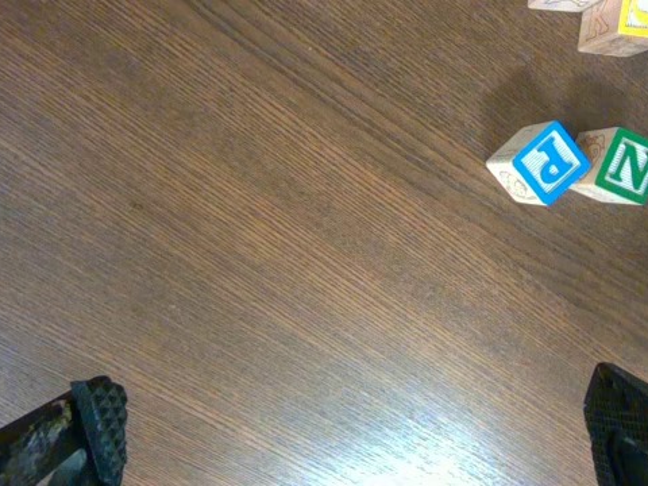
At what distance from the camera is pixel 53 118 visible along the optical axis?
22.0cm

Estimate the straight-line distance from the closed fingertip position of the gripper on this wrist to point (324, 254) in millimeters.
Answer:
145

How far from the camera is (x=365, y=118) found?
0.23 m

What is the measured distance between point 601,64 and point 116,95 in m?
0.25

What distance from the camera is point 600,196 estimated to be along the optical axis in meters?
0.23

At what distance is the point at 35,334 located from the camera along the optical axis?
23.5 centimetres

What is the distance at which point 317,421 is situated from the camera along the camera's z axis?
9.89 inches

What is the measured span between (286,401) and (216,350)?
0.161 ft

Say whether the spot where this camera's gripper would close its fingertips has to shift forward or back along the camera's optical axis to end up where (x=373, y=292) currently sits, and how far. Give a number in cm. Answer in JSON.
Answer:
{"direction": "forward", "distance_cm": 14.6}

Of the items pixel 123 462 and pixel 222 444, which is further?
pixel 222 444

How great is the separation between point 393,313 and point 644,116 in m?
0.18

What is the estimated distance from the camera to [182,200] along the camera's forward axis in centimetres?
22.9

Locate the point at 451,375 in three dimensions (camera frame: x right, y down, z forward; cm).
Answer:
(7.4, 7.7, 25.1)

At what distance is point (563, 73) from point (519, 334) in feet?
0.48

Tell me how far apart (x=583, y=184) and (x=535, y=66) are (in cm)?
6.8

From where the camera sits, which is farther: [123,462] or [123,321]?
[123,321]

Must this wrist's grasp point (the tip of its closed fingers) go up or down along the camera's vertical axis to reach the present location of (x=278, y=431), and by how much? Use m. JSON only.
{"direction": "down", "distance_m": 0.074}

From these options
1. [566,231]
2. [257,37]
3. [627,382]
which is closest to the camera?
[627,382]

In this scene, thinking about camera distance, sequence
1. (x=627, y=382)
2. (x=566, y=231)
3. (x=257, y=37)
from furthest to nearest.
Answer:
1. (x=566, y=231)
2. (x=257, y=37)
3. (x=627, y=382)

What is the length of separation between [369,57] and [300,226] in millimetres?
94

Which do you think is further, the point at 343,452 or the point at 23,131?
the point at 343,452

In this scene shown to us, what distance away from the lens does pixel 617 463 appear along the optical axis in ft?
0.26

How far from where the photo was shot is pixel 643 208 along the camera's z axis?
242 mm

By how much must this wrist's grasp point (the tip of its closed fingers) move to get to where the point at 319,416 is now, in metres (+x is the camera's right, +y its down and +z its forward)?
(-0.006, 0.065, 0.156)

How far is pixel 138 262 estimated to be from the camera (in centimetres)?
23.2

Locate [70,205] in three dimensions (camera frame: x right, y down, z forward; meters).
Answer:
(-0.128, -0.019, 0.226)

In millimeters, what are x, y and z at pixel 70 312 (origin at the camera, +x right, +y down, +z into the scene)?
(-133, 37, 235)
